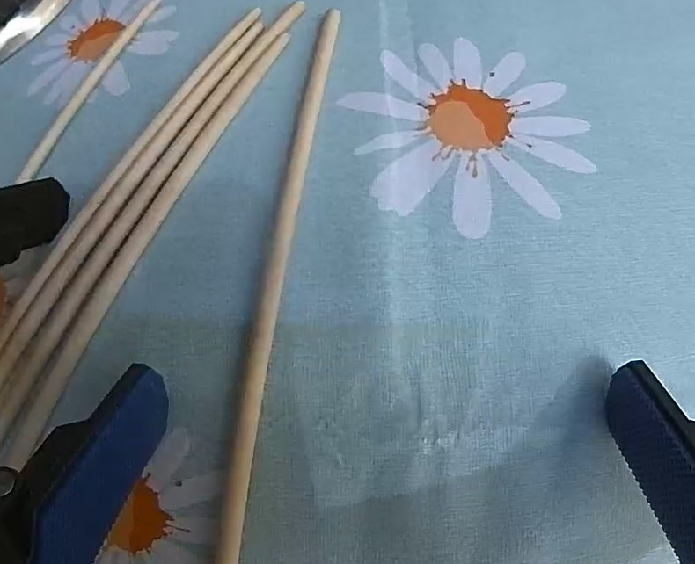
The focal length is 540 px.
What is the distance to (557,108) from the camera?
13.9cm

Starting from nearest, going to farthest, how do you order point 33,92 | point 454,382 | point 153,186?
1. point 454,382
2. point 153,186
3. point 33,92

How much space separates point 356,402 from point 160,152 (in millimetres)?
86

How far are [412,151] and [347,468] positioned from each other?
0.080 metres

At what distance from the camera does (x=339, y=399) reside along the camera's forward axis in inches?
4.61

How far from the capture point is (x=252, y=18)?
6.22 inches

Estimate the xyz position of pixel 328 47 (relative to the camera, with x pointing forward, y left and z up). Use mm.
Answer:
(151, 6, 70)

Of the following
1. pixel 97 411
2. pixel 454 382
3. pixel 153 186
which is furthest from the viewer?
pixel 153 186

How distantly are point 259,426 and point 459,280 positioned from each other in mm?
56

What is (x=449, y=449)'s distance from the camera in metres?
0.112

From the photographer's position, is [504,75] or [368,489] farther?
[504,75]

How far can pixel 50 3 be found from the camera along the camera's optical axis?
0.171 m

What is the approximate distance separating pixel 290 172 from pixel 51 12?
134 millimetres

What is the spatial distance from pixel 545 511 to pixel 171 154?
129 mm

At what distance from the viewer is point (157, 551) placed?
10.7 cm

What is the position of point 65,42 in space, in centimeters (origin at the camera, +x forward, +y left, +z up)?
(16.7, 10.6, 8.5)

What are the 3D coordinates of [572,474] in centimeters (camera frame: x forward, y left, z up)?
(10.7, -4.8, -4.4)

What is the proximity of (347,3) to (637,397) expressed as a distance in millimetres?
143

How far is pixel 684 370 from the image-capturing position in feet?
0.366

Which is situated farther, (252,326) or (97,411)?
(252,326)

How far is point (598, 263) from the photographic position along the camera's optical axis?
123mm

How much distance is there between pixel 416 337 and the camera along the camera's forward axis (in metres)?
0.121
